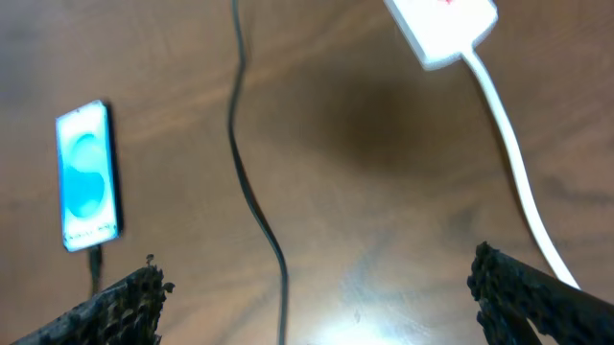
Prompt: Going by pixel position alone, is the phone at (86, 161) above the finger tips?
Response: Yes

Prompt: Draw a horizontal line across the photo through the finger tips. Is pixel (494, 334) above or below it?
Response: Below

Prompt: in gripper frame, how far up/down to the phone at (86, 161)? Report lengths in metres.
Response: Down: 0.06 metres

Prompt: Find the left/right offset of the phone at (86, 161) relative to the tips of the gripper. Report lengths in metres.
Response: Left: 0.24 metres

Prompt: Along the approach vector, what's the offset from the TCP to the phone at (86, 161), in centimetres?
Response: Roughly 24 centimetres

